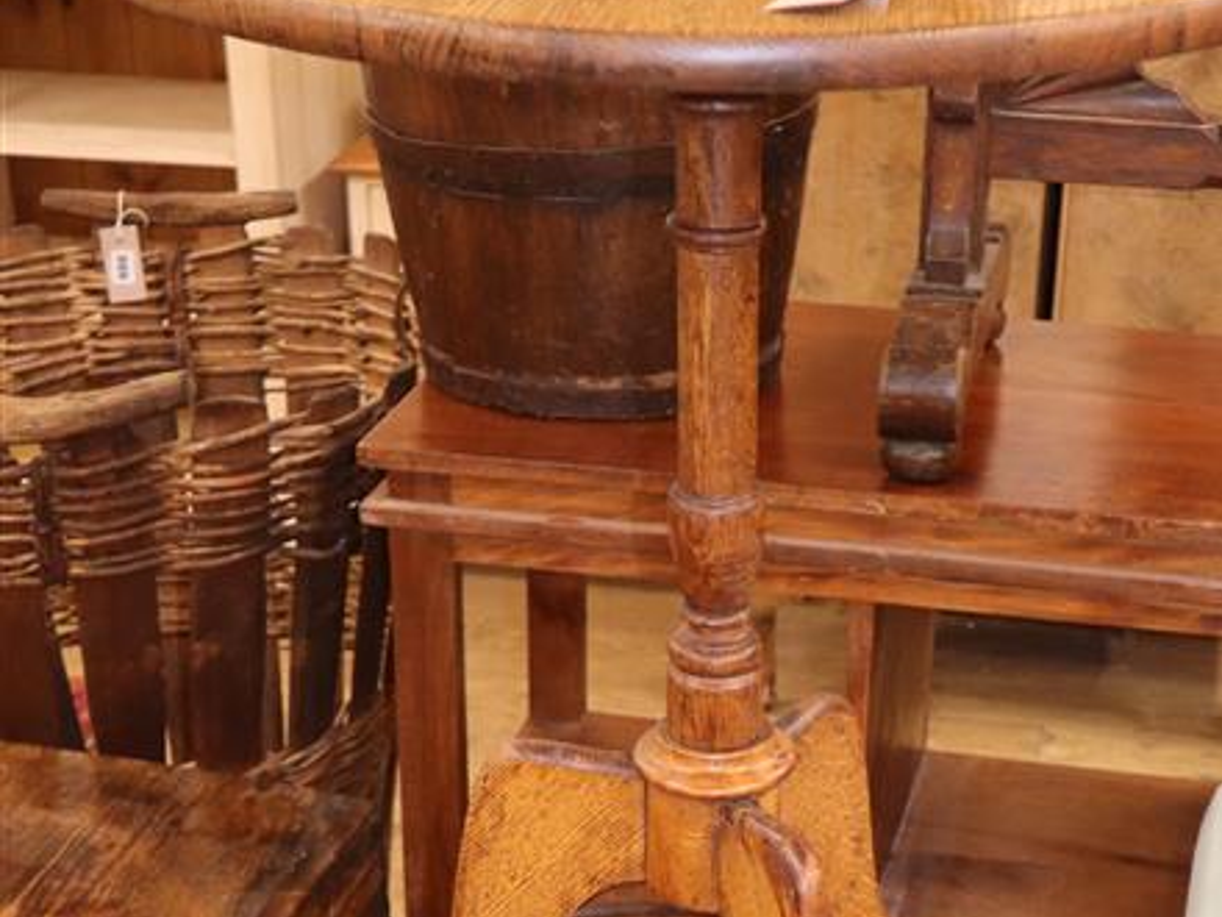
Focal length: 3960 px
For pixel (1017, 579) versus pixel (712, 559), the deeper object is pixel (1017, 579).
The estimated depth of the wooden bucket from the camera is two hundred fifty-seven centimetres.
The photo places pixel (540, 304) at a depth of two hundred sixty-three centimetres.
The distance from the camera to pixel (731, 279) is two hundred thirteen centimetres.
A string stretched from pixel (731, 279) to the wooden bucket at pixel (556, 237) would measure forty-six centimetres.
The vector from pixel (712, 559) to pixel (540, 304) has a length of forty-eight centimetres.
